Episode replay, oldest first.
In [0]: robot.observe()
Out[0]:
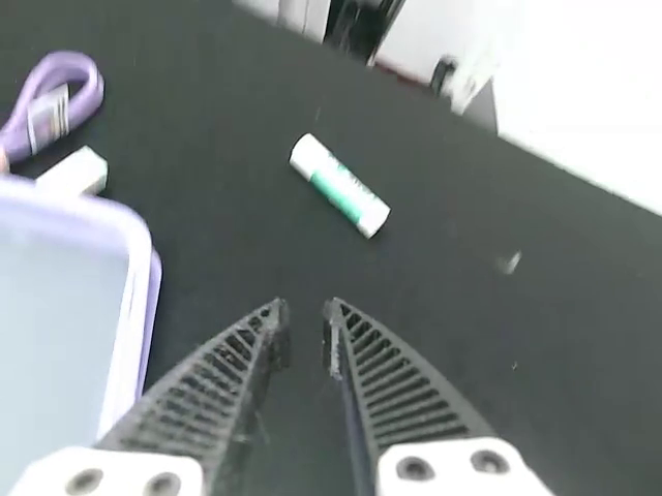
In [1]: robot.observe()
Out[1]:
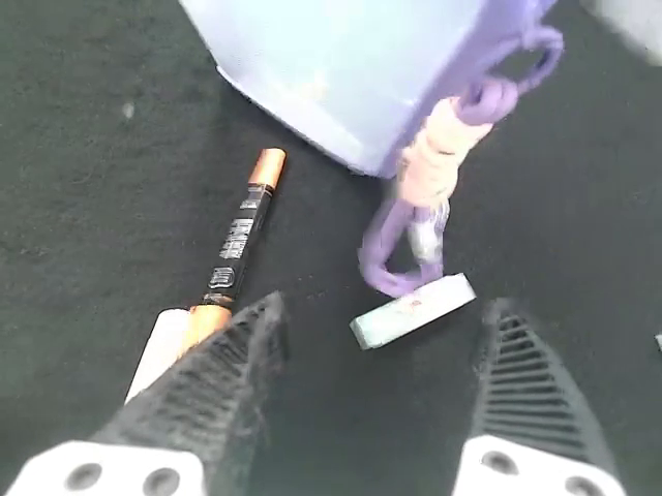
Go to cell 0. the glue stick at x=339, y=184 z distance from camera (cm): 31.7
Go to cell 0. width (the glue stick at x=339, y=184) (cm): 2.4
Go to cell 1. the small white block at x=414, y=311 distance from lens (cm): 23.7
